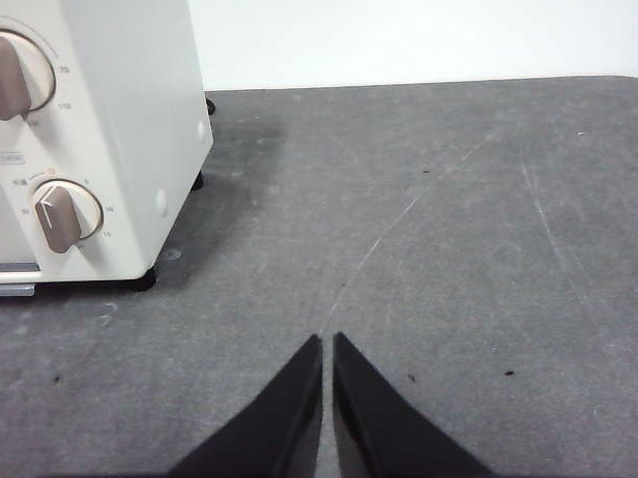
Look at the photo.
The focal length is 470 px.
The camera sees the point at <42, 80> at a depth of 21.7 cm.
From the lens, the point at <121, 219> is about 26.3 cm away.
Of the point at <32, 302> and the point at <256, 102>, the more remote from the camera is the point at <256, 102>.
